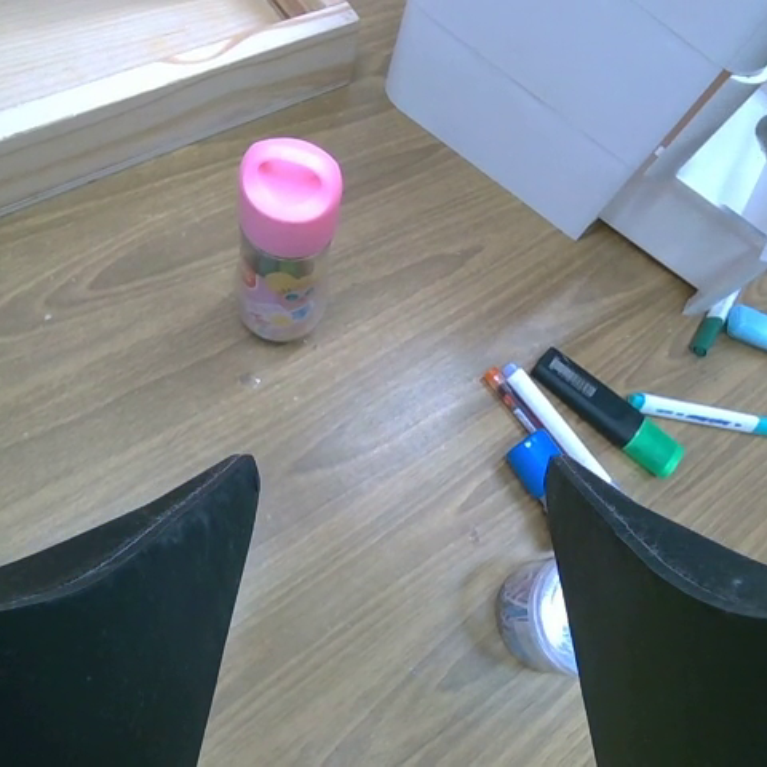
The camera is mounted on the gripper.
The 3D distance between the pink-capped bottle seen at column 288, row 238 and the black-and-green marker seen at column 609, row 414 comes to 218 millimetres.
The width across the pink-capped bottle seen at column 288, row 238 works out to 39 millimetres.
